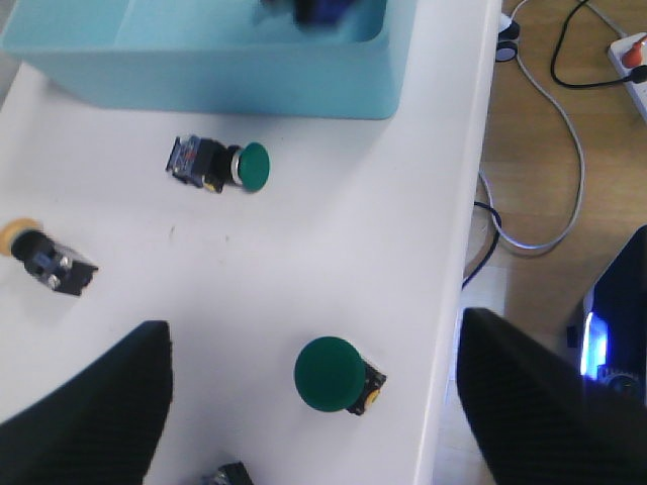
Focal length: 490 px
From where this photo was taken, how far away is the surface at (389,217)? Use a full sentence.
The surface at (389,217) lies at roughly 356mm from the camera.

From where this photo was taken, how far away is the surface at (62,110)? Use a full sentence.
The surface at (62,110) lies at roughly 498mm from the camera.

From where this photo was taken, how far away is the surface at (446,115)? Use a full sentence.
The surface at (446,115) lies at roughly 367mm from the camera.

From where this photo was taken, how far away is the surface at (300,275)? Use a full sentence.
The surface at (300,275) lies at roughly 363mm from the camera.

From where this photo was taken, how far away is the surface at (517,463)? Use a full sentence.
The surface at (517,463) lies at roughly 84mm from the camera.

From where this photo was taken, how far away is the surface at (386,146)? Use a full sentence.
The surface at (386,146) lies at roughly 374mm from the camera.

